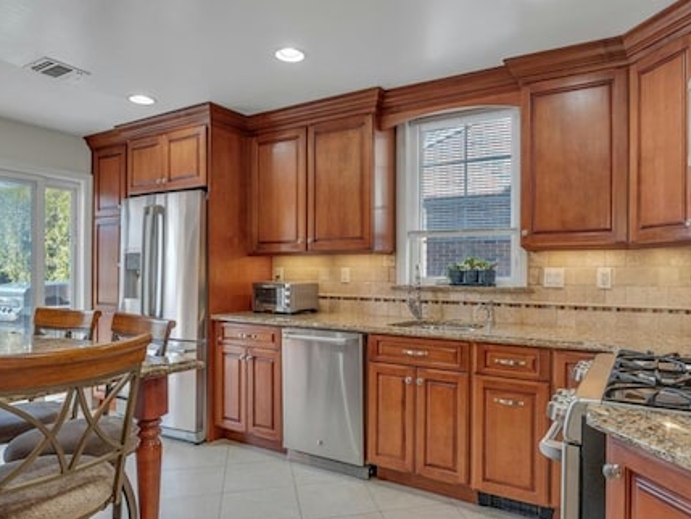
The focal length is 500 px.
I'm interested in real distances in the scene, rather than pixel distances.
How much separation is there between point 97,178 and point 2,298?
126 centimetres

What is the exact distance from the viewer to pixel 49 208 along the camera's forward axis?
15.0ft

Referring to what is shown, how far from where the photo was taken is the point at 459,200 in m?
3.34

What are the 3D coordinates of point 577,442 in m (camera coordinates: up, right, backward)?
(-0.49, 0.63, -1.28)

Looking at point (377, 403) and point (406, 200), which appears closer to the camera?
point (377, 403)

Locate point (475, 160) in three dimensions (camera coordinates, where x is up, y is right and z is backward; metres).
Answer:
(0.65, 0.87, -3.27)

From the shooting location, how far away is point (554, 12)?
225cm

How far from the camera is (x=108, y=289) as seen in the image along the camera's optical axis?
455 cm

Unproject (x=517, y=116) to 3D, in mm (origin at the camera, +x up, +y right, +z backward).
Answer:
(886, 1082, -3075)

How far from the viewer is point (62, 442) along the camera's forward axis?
1841mm

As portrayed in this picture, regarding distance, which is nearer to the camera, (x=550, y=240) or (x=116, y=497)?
(x=116, y=497)

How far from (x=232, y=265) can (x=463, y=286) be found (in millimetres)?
1783

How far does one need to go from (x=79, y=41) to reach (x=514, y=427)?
2.98 m

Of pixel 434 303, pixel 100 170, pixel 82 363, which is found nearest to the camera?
pixel 82 363

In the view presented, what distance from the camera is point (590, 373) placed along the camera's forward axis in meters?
1.60

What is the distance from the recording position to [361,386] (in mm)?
2949

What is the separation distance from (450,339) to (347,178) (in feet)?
4.68

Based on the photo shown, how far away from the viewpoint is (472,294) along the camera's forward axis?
322cm

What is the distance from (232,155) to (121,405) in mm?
2012

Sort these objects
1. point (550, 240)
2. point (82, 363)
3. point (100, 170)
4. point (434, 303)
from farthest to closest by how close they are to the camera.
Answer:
point (100, 170) > point (434, 303) > point (550, 240) > point (82, 363)

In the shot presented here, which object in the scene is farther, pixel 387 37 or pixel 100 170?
pixel 100 170

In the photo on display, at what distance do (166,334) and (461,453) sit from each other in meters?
1.60

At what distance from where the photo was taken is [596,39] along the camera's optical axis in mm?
2489
